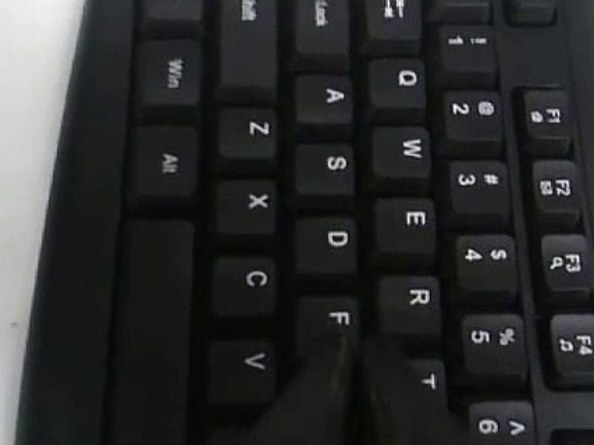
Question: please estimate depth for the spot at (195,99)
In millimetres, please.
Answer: 173 millimetres

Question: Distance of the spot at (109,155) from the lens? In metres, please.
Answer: 0.17 metres

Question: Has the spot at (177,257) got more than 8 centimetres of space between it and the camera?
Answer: yes

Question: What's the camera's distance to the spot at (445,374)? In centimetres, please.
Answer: 15 centimetres

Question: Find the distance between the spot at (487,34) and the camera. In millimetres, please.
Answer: 176 millimetres

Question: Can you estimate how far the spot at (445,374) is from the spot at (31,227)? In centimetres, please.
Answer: 11 centimetres

